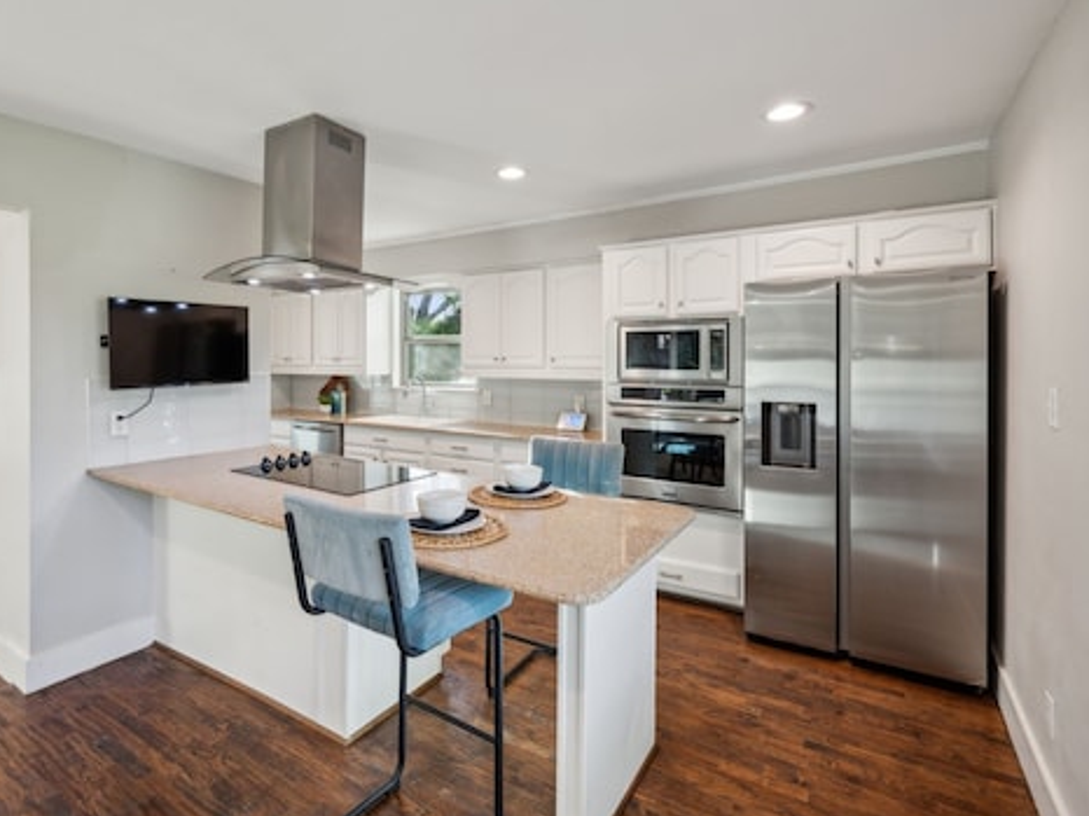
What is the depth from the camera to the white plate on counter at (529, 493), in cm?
220.9
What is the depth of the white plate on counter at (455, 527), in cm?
179.2
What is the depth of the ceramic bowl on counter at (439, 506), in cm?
177.8
